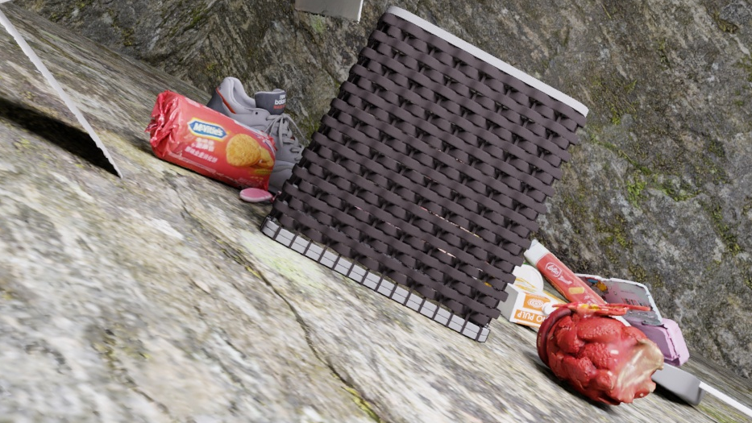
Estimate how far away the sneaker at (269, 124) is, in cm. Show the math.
Edge pixels: (223, 79), (291, 174)
Real span across the view ≈ 16.0 cm
Span in the image = √((291 − 223)² + (174 − 79)²) = 117 px
Focal length ≈ 740 px
Depth = focal length × real span ÷ span in the image = 740 × 16.0 ÷ 117 = 101.2 cm
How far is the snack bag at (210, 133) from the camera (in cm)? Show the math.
Edge pixels: (150, 118), (274, 165)
Real span across the view ≈ 15.4 cm
Span in the image = √((274 − 150)² + (165 − 118)²) = 133 px
Depth = focal length × real span ÷ span in the image = 740 × 15.4 ÷ 133 = 85.7 cm
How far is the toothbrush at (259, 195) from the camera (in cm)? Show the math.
Edge pixels: (239, 194), (276, 196)
Real span across the view ≈ 4.4 cm
Span in the image = √((276 − 239)² + (196 − 194)²) = 37 px
Depth = focal length × real span ÷ span in the image = 740 × 4.4 ÷ 37 = 88.0 cm
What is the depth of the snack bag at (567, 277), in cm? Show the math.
Edge pixels: (531, 240), (602, 303)
Real span across the view ≈ 15.4 cm
Span in the image = √((602 − 531)² + (303 − 240)²) = 95 px
Depth = focal length × real span ÷ span in the image = 740 × 15.4 ÷ 95 = 120.0 cm
